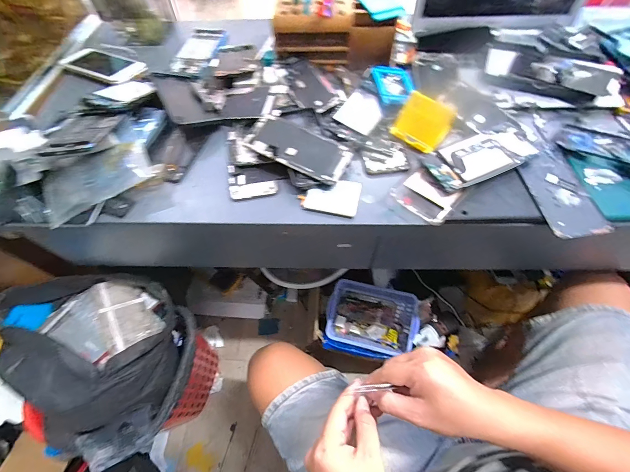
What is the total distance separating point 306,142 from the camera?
0.456 m

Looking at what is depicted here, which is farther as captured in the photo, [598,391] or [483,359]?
[483,359]

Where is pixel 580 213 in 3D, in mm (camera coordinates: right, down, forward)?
(340, -29, 386)

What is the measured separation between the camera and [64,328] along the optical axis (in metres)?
0.554

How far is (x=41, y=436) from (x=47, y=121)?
631mm

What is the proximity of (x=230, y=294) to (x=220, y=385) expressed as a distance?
0.288 meters

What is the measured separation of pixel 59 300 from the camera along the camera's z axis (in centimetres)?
64.8

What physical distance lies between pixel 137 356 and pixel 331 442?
40.4 centimetres

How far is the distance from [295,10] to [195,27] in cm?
33.3

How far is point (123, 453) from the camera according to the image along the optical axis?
23.57 inches

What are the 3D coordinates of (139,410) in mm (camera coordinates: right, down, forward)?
(-377, 376, 651)

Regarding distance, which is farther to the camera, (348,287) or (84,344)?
(348,287)

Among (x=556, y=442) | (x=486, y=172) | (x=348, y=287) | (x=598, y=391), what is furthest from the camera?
(x=348, y=287)

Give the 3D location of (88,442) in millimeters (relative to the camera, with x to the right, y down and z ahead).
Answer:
(-456, 415, 609)

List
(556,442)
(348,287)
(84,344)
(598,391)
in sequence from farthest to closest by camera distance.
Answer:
1. (348,287)
2. (84,344)
3. (598,391)
4. (556,442)

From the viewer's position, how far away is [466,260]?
2.433ft

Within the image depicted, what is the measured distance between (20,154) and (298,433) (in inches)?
22.61

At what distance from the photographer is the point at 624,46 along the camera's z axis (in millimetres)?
541

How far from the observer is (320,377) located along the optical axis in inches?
21.06

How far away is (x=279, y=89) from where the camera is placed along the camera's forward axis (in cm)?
50.0

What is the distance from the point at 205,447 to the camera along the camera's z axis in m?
0.894

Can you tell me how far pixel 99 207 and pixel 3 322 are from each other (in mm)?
369

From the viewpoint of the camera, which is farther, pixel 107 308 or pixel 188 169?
pixel 107 308
